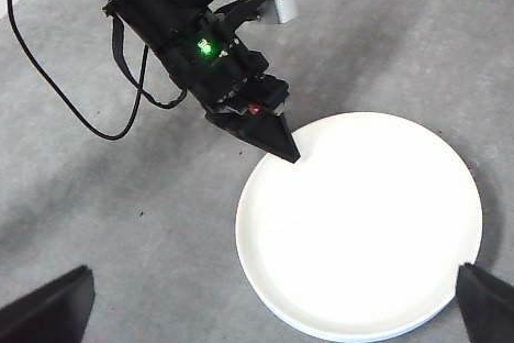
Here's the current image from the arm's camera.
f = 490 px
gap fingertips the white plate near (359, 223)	13 in
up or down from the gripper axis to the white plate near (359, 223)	down
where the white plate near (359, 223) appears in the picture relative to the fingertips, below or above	above
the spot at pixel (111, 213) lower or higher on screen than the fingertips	higher
